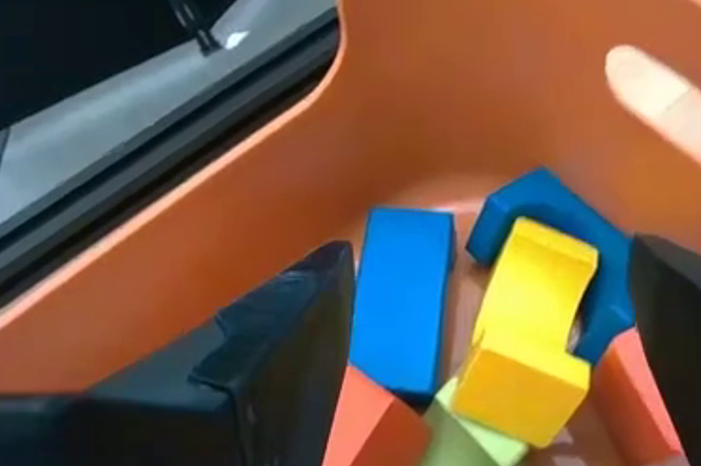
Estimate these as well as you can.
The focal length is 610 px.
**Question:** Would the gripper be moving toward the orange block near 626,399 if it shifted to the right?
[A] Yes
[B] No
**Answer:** [A]

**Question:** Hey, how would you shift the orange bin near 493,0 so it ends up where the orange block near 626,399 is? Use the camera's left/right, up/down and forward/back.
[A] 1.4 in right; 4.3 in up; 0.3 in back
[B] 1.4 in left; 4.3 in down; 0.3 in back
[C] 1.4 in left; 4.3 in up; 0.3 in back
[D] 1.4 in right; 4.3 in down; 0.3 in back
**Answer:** [D]

